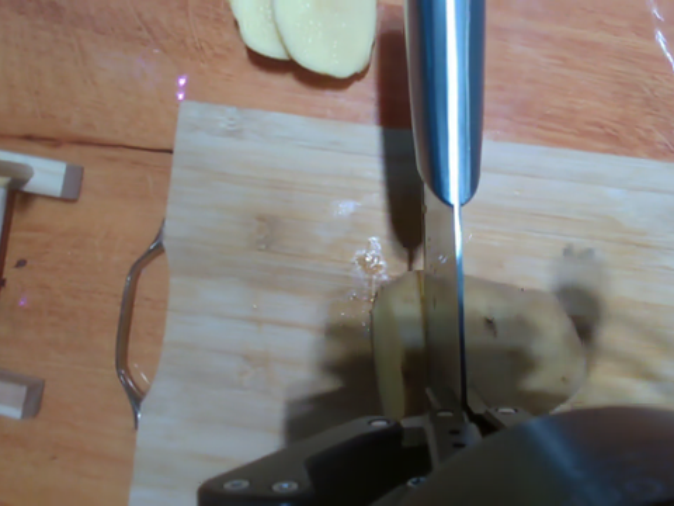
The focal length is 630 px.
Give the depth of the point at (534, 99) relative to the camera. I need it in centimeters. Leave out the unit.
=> 34.5
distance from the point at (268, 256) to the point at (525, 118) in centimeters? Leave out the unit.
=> 15.8
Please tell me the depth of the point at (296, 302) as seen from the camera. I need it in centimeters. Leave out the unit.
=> 33.7
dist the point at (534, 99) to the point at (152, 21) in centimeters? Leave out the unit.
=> 21.5
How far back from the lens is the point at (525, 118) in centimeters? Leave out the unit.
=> 34.5
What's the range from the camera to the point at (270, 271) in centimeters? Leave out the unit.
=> 33.8
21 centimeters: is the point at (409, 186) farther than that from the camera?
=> yes
